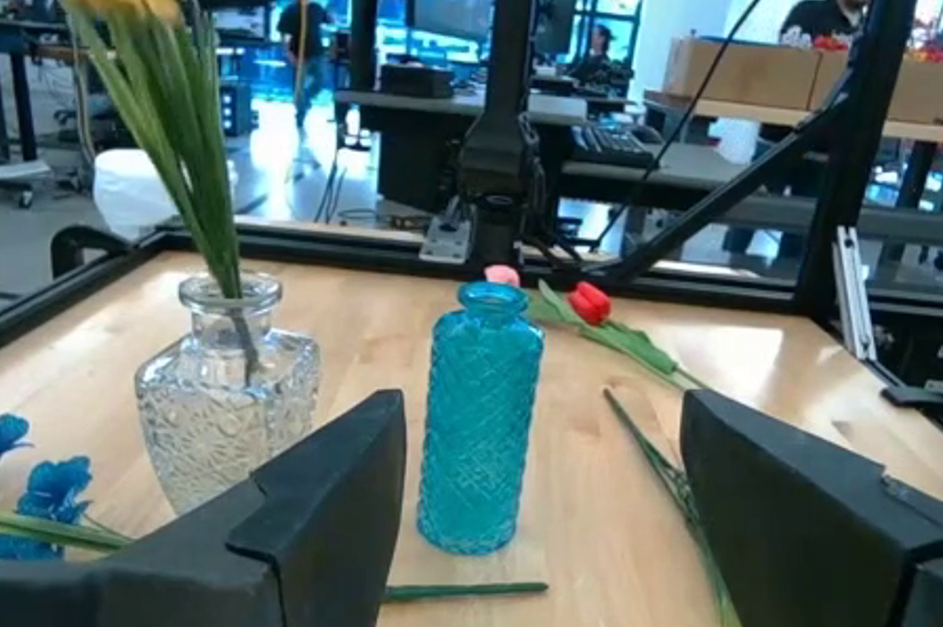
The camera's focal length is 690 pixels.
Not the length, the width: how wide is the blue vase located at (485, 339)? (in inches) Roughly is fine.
approx. 2 in

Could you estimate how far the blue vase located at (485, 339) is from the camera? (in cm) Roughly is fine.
approx. 31 cm

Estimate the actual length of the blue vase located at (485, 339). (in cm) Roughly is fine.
approx. 14 cm

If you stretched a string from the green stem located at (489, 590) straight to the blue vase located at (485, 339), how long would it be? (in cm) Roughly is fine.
approx. 12 cm

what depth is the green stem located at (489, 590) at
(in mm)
approx. 324 mm

